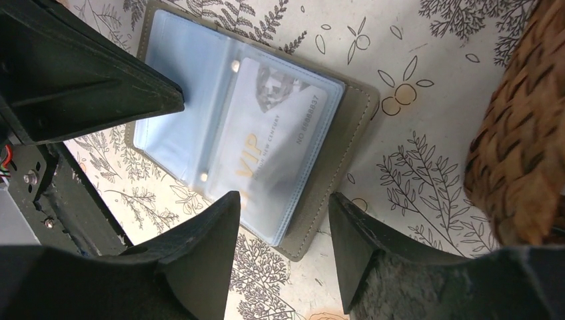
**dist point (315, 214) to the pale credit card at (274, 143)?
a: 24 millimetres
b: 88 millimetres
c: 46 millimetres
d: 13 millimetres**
c

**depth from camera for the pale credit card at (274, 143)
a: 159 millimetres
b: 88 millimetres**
a

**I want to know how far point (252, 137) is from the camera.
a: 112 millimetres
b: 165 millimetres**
b

